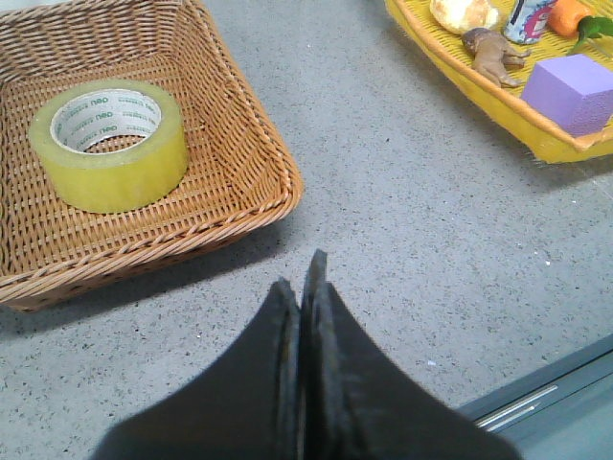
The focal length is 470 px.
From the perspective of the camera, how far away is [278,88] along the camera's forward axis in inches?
20.58

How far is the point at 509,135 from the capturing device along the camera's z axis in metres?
0.481

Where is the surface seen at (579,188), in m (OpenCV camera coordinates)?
(0.251, -0.019, 0.436)

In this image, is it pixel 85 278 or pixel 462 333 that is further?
pixel 462 333

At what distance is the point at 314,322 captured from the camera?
9.8 cm

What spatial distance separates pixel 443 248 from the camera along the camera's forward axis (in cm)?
38.4

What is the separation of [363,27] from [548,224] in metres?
0.357

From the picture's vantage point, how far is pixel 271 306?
0.341ft

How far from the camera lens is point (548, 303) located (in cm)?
35.3

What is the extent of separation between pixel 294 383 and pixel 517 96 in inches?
19.78

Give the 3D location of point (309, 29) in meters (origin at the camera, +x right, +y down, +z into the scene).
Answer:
(0.003, -0.233, 0.613)

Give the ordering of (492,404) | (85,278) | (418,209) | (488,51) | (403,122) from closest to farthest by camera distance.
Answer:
(85,278), (492,404), (418,209), (403,122), (488,51)

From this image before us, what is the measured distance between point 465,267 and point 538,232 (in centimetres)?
8.0

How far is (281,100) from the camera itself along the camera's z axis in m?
0.508

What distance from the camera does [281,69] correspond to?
54.8cm

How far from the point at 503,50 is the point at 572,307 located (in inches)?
11.95

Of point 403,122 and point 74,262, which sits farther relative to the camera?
point 403,122

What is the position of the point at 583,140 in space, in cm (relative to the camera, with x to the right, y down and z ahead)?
(21.2, -5.2, 36.3)

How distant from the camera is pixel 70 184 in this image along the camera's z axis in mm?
348

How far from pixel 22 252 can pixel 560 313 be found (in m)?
0.399

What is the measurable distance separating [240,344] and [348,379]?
0.075ft

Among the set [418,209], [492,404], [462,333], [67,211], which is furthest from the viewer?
[418,209]

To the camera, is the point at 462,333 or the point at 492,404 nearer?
the point at 492,404
